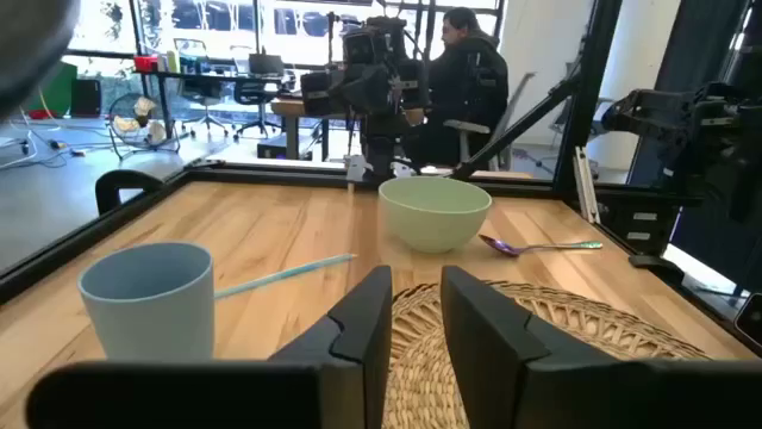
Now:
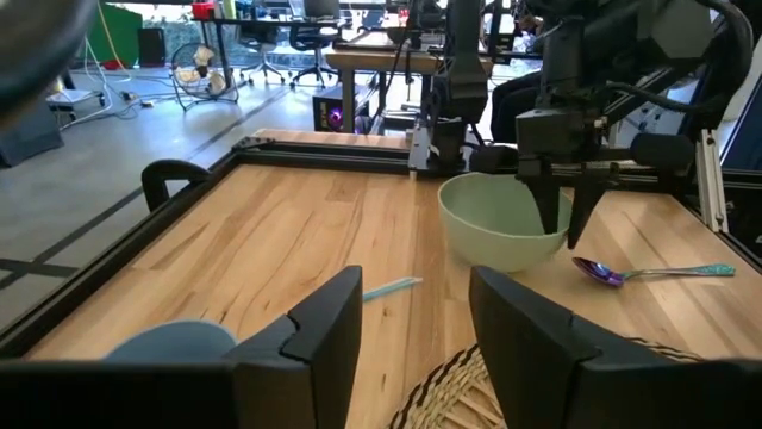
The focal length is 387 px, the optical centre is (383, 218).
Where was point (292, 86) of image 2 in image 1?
[235, 138]
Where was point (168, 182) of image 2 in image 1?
[122, 191]
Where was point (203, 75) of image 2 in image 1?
[142, 125]
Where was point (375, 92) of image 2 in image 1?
[318, 143]
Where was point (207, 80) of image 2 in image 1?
[147, 130]
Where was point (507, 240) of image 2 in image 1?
[424, 214]
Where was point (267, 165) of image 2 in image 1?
[217, 181]
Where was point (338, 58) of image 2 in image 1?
[283, 107]
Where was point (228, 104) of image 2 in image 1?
[168, 154]
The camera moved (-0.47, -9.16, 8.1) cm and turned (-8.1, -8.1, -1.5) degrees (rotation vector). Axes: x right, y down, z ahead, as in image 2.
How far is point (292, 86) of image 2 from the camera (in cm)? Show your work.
Same point in image 1: (235, 138)
Lens distortion: small
With the camera's turn undone = (235, 138) rotated by (8.1, 8.1, 1.5) degrees = (293, 80)
Parallax in y = 80 - 86 = -6 px, too small to triangulate
Depth ≈ 480.2 cm
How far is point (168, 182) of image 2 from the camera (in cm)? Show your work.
Same point in image 1: (122, 191)
Lens distortion: small
With the camera's turn undone = (122, 191) rotated by (8.1, 8.1, 1.5) degrees = (192, 134)
Parallax in y = 134 - 182 = -48 px
Pixels from centre = 134 - 218 = -84 px
Depth = (focal length · move down - pixels from centre · move ahead) / parallax = (387 · (-9.16) - (-84) · 8.1) / (-48) = (-3544.92 - (-680.4)) / (-48) = -2864.52 / (-48) = 59.7 cm
